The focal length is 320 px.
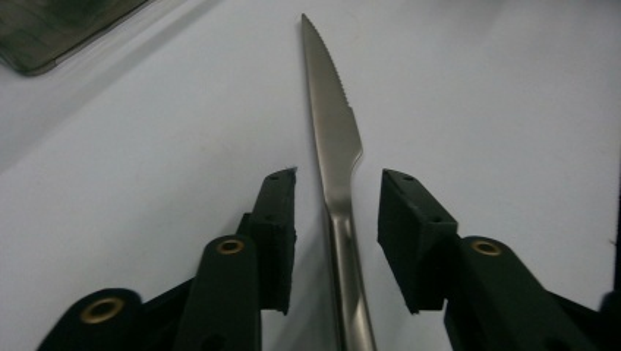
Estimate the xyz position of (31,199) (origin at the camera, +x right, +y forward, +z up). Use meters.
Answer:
(-0.110, 0.124, -0.009)

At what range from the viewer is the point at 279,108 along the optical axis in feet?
0.508

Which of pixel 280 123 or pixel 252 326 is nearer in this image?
pixel 252 326

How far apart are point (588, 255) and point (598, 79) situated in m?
0.115

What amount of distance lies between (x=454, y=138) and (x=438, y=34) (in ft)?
0.258

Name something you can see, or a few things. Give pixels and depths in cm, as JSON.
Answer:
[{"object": "knife", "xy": [336, 146], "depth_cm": 14.1}]

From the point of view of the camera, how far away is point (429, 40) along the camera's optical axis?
0.621 feet

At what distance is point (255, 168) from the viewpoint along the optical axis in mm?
138

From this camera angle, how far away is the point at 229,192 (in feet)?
0.432

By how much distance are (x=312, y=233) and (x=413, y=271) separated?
5.5cm

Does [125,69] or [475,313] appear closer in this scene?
[475,313]

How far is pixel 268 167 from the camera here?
139mm

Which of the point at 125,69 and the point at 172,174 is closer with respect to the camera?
the point at 172,174

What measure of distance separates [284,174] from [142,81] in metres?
0.106

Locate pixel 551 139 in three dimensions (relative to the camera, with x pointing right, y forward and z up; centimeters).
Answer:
(12.0, 15.8, 1.8)

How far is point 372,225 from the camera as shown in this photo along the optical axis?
128 millimetres

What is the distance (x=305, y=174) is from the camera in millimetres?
138

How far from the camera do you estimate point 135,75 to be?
0.159 metres
